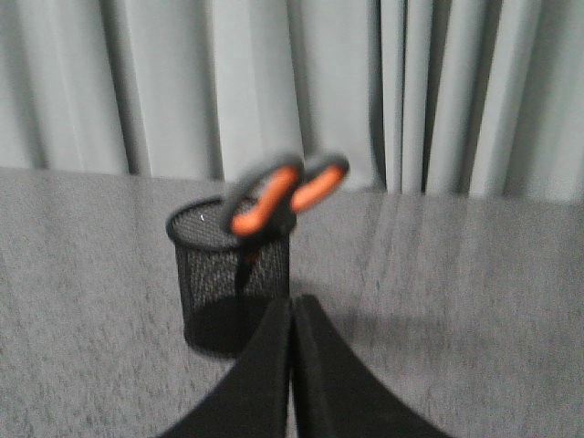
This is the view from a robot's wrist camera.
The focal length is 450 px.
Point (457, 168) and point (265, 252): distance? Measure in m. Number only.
0.451
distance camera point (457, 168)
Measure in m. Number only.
0.650
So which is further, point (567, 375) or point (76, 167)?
point (76, 167)
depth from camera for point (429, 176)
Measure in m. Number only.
0.658
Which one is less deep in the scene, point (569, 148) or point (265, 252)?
point (265, 252)
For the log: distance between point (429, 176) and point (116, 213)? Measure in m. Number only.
0.433
